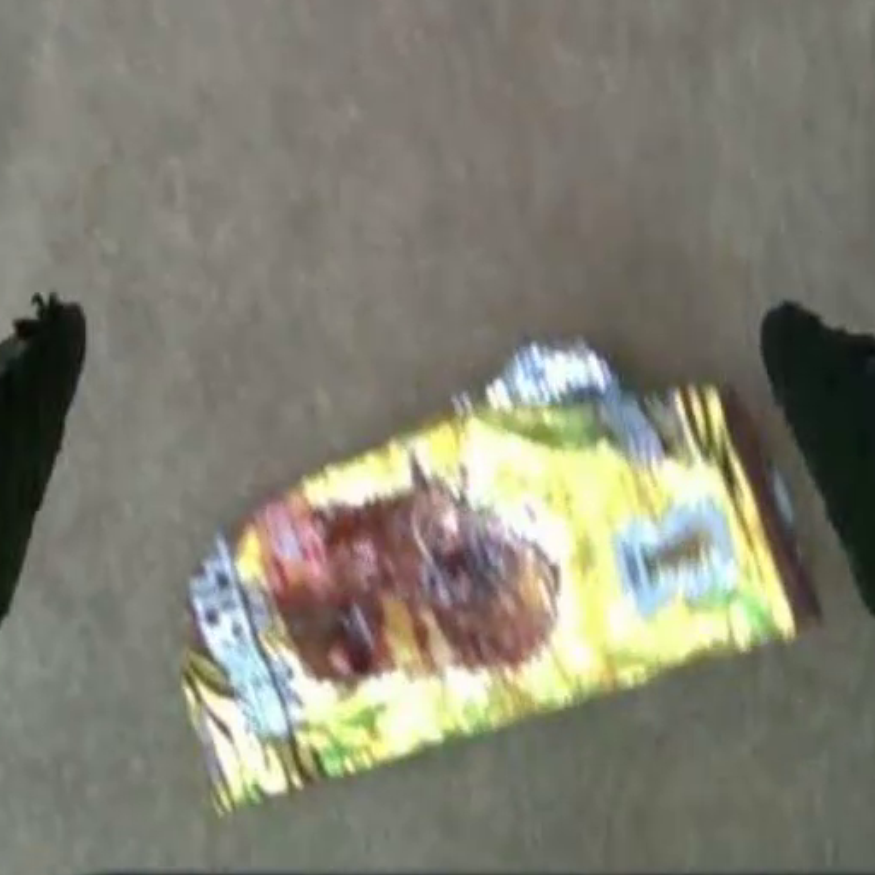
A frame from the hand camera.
The maximum extent of the gold wrapper is roughly 18.9 centimeters.
The gold wrapper has a depth from the camera of 25.4 centimeters.
